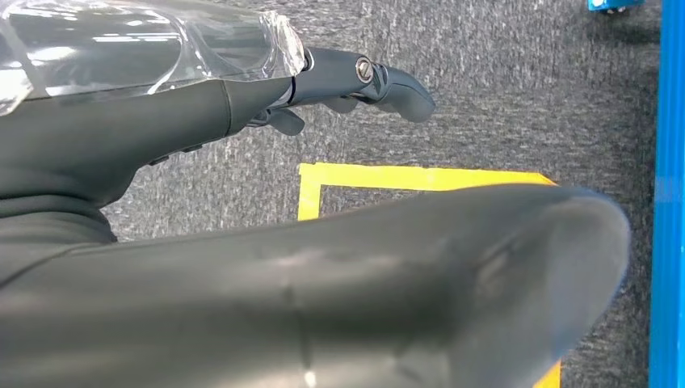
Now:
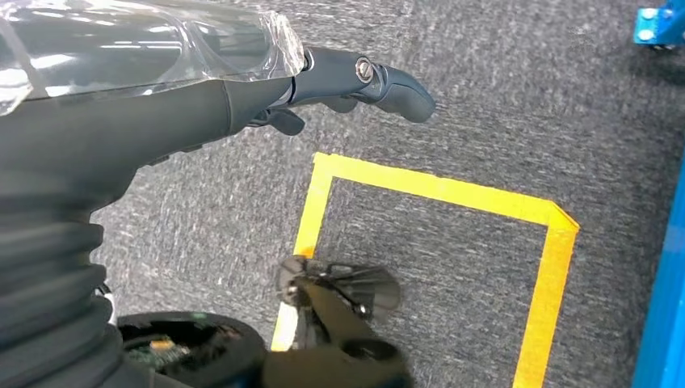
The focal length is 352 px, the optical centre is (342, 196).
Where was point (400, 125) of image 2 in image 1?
[379, 123]
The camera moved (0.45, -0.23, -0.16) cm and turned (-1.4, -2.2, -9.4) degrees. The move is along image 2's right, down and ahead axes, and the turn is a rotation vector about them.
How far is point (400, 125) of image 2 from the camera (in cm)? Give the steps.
Same point in image 1: (379, 123)
Lens distortion: small
Corrected for the turn = (379, 123) rotated by (1.4, 2.2, 9.4) degrees = (405, 122)
Shift in x = 405 - 400 = 5 px, too small to triangulate
Estimated depth ~ 33.3 cm
